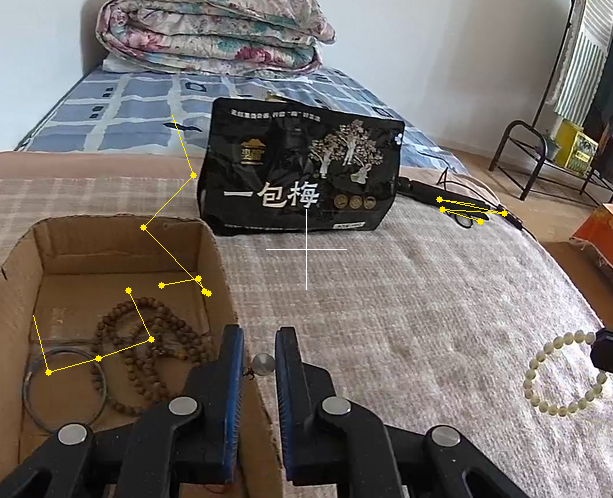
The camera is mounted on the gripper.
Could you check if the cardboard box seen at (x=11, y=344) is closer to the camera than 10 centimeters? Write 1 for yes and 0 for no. 0
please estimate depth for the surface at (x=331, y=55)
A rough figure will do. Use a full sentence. From the viewpoint of this photo, the surface at (x=331, y=55) is 150 centimeters away.
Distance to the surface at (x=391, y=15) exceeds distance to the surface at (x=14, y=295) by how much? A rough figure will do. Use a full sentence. With the surface at (x=14, y=295) set to zero depth, the surface at (x=391, y=15) sits at 123 centimeters.
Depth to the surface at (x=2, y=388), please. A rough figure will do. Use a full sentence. The surface at (x=2, y=388) lies at roughly 16 centimeters from the camera.
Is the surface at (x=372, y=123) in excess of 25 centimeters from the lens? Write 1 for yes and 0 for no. 1
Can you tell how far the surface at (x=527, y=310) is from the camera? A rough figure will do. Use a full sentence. The camera is separated from the surface at (x=527, y=310) by 42 centimeters.
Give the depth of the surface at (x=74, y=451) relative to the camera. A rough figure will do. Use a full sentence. In this image, the depth of the surface at (x=74, y=451) is roughly 5 centimeters.
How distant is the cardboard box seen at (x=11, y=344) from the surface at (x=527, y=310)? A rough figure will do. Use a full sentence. Taking depth into account, the surface at (x=527, y=310) and the cardboard box seen at (x=11, y=344) are 57 centimeters apart.
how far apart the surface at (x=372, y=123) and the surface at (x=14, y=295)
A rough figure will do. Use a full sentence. A straight line from the surface at (x=372, y=123) to the surface at (x=14, y=295) would be 39 centimeters long.
